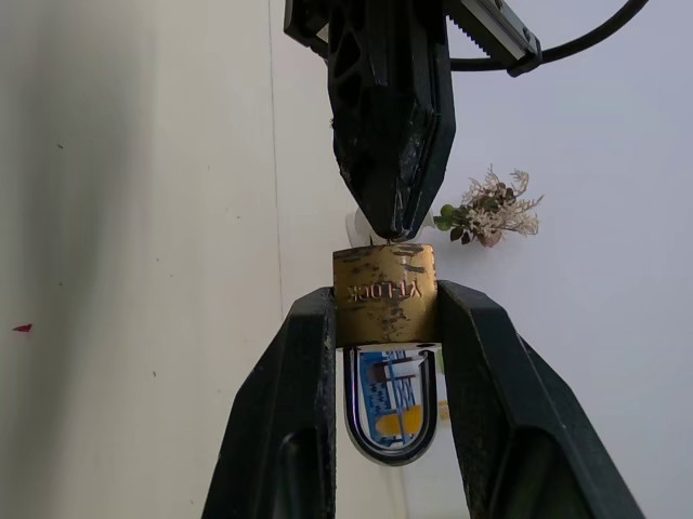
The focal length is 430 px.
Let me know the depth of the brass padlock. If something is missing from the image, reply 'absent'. 9.6 centimeters.
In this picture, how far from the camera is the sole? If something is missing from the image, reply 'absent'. absent
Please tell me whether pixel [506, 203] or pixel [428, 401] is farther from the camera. Pixel [506, 203].
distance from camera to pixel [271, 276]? 35.8 centimeters.
